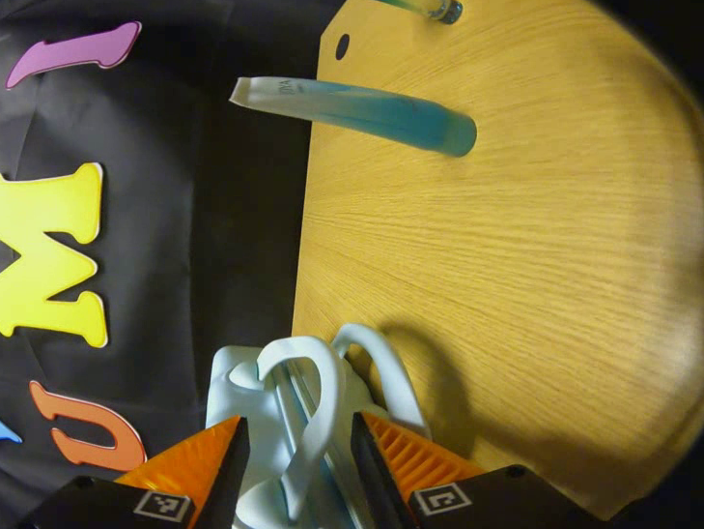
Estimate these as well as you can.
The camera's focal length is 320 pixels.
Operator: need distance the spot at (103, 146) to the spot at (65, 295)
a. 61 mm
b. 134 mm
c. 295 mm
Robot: c.
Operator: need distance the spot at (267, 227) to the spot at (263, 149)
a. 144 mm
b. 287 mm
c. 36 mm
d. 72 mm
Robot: a.
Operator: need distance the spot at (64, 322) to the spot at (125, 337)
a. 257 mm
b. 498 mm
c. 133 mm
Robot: c.
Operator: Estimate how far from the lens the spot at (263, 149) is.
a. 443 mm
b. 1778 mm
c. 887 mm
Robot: a.
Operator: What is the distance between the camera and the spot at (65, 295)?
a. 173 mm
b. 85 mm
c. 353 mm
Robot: c.
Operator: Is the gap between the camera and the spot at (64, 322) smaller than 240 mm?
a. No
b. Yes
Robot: a.
